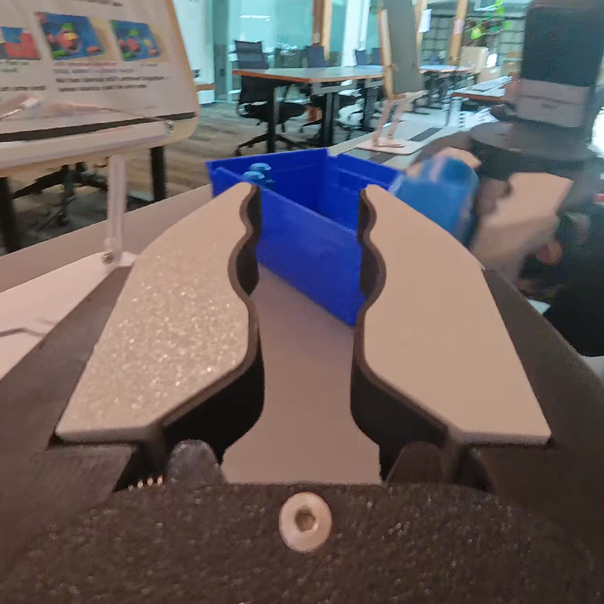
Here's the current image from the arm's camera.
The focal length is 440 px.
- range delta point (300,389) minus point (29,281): -10.2 cm
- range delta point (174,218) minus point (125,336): 56.1 cm
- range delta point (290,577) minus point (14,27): -24.1 cm
